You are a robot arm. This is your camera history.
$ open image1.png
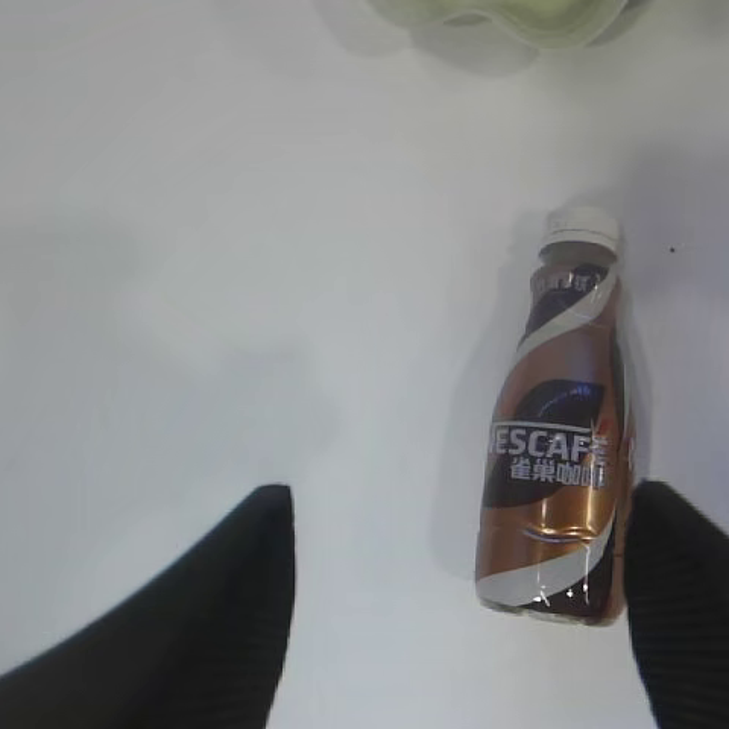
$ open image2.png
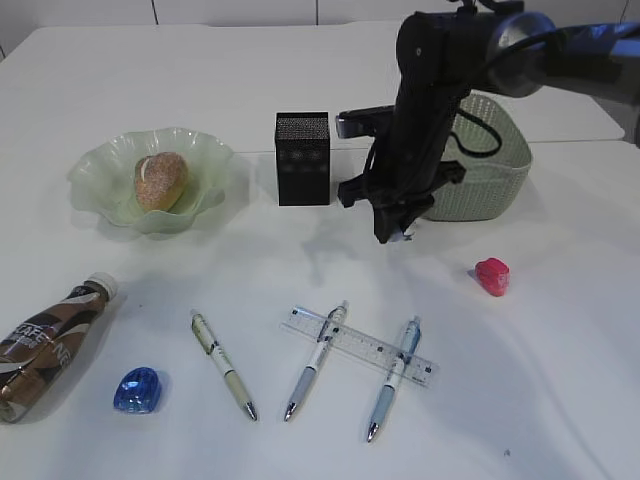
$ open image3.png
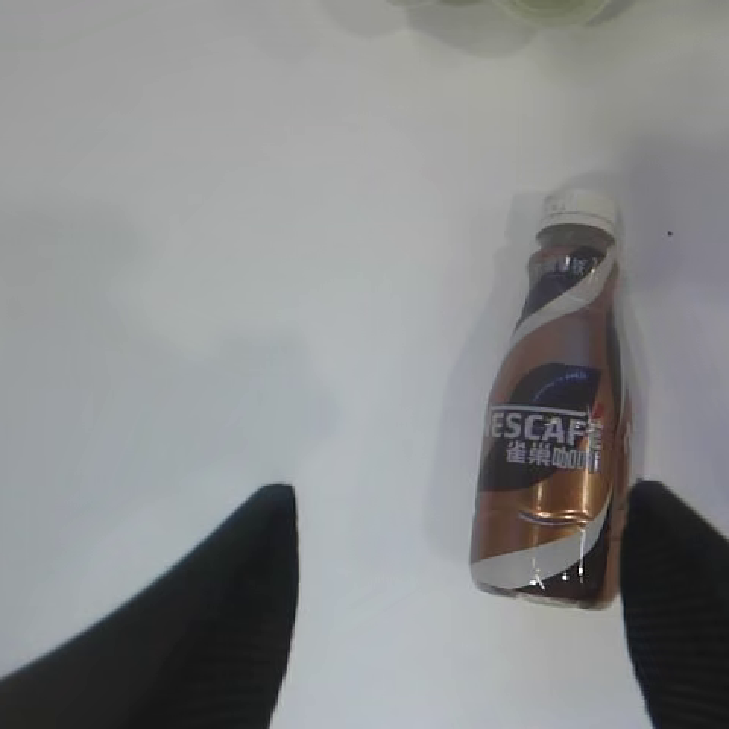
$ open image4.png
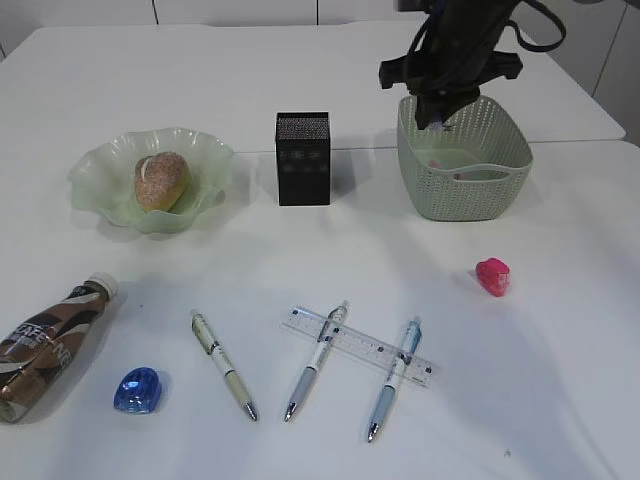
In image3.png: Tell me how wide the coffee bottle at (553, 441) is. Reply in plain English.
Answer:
Measured across, the coffee bottle at (553, 441) comes to 54 mm.
